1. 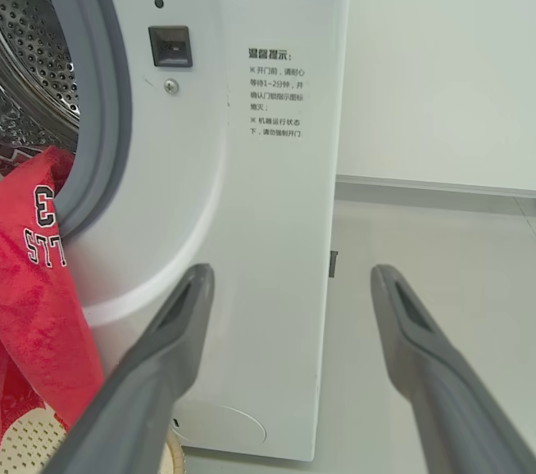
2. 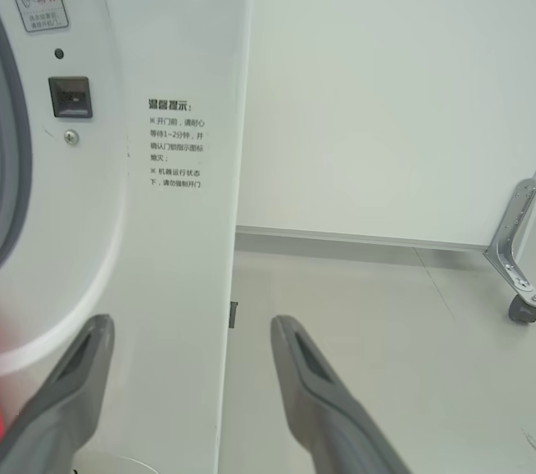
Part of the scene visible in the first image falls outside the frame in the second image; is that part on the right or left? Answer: left
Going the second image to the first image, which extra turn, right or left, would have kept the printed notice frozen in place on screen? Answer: right
